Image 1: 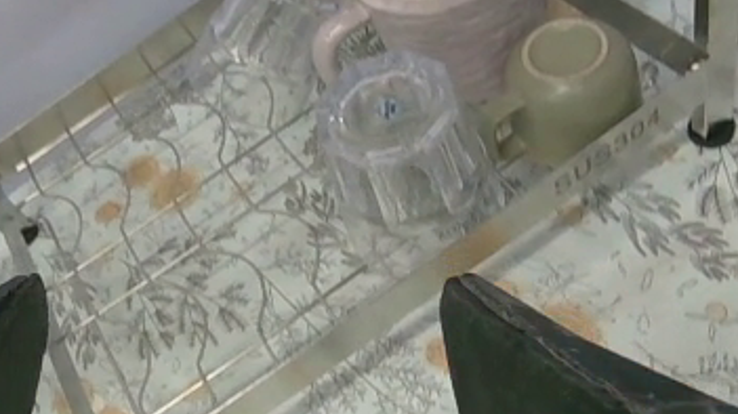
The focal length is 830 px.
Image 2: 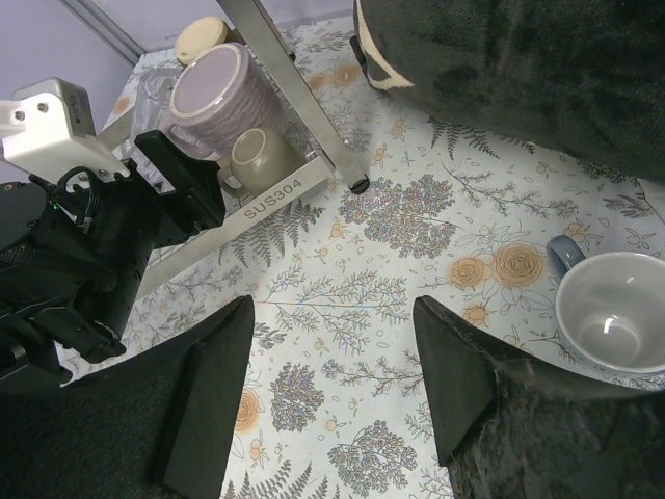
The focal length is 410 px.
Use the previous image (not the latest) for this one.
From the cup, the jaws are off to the left as seen in the photo.
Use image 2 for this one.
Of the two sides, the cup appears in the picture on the right.
